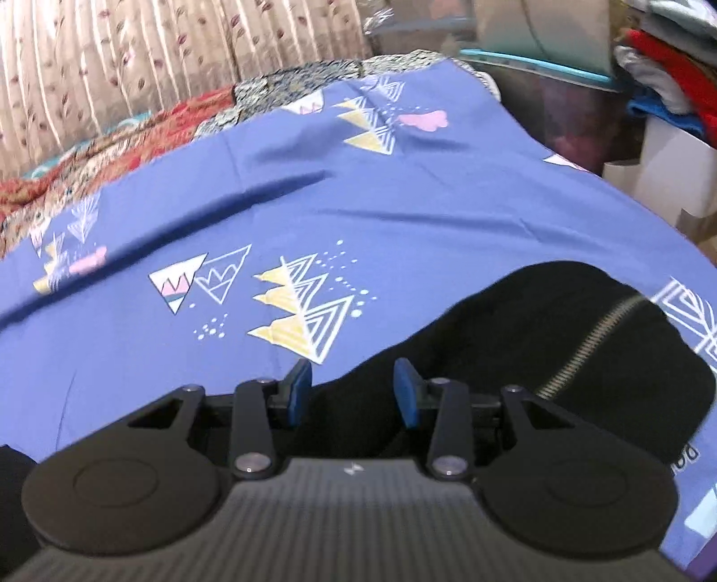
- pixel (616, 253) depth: 23.6 cm
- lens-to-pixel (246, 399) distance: 8.2 cm
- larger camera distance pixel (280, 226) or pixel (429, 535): Pixel (280, 226)
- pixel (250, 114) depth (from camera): 51.3 cm
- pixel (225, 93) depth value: 66.2 cm
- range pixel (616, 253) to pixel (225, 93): 81.7 cm
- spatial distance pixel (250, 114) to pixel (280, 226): 28.0 cm
